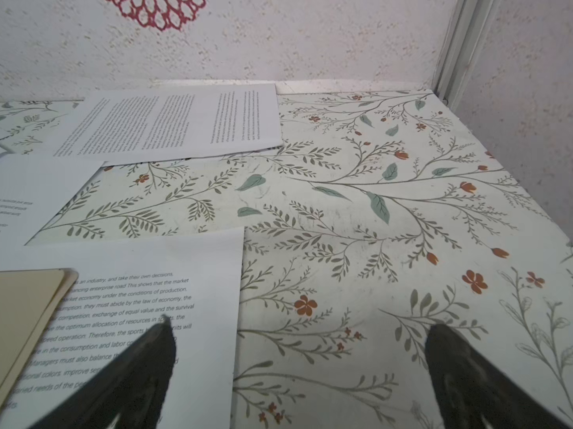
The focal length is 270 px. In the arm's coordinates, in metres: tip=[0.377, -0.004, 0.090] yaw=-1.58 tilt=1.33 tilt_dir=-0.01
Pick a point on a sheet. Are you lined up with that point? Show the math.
Sheet: at (127, 127)
Going straight down, the gripper lands at: (302, 401)
Gap right in the picture ≈ -0.230 m
Gap up in the picture ≈ 0.283 m
Picture right, in the arm's axes = (cos(yaw), sin(yaw)) = (cos(-1.58), sin(-1.58)) = (-0.009, -1.000)
Picture up, in the arm's axes = (-sin(yaw), cos(yaw)) = (1.000, -0.009)
Move = gap right * picture right + gap up * picture up = -0.230 * (-0.009, -1.000) + 0.283 * (1.000, -0.009) = (0.285, 0.227) m
Goal = tip + move = (0.377, -0.004) + (0.285, 0.227) = (0.662, 0.223) m
Distance to move = sqrt(0.285^2 + 0.227^2) = 0.364 m
Lined up (within 0.02 m)? 0.364 >= 0.02, so no
